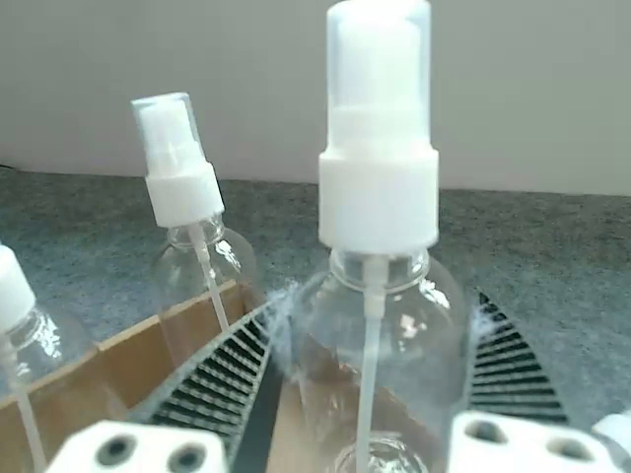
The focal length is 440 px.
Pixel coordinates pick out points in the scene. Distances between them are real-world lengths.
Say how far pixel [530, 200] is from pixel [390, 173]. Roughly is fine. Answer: About 13in.
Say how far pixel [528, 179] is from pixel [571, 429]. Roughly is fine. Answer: About 13in.
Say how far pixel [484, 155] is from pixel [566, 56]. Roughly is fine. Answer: About 3in.
